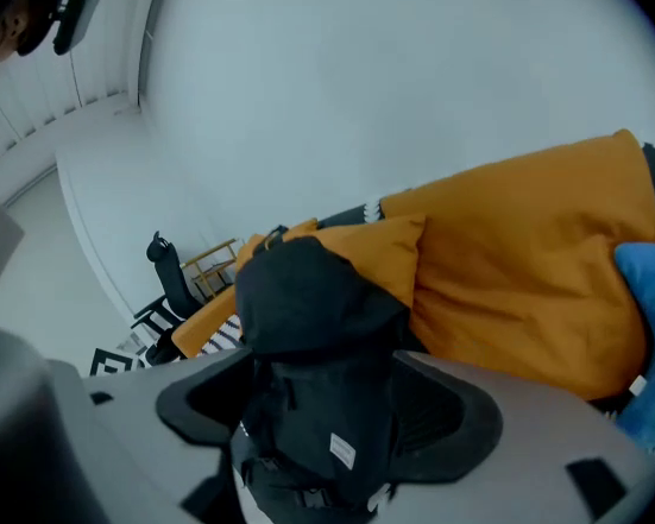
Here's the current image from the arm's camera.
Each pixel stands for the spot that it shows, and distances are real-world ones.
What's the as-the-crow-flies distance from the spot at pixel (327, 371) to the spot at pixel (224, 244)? 102.9cm
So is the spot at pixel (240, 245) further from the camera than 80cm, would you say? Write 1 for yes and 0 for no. 1
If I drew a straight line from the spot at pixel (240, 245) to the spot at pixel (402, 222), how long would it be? 110.8cm
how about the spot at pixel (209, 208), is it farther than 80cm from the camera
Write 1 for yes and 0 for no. 1
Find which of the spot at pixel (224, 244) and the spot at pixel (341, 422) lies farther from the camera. The spot at pixel (224, 244)
